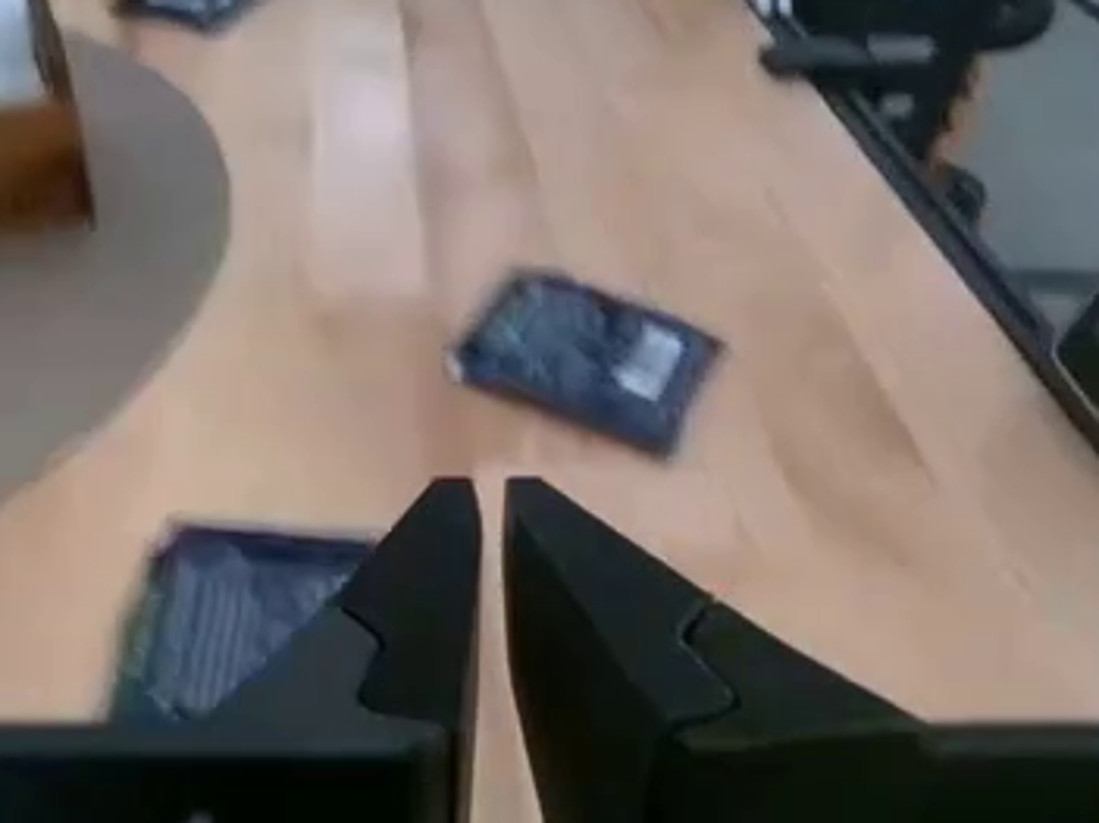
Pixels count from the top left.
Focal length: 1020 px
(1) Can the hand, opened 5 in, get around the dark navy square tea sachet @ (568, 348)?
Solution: Yes
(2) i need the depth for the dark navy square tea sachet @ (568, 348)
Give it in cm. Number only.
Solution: 32.8
